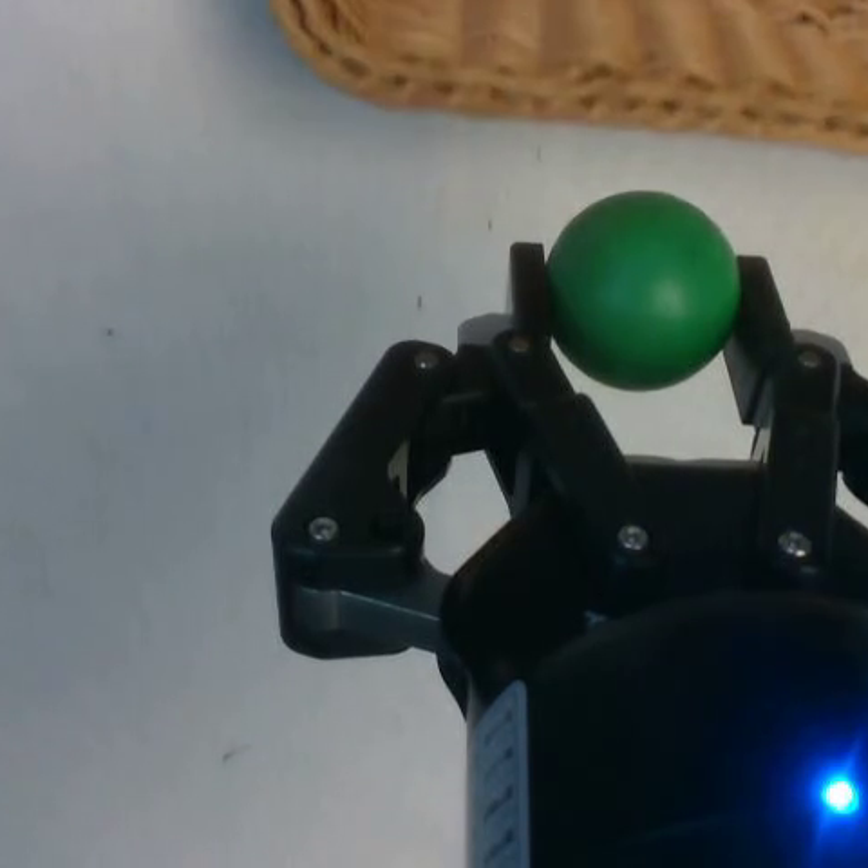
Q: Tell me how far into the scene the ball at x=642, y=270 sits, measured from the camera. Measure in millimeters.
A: Looks like 196 millimeters.
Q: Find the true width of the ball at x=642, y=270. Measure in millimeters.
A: Close to 34 millimeters.
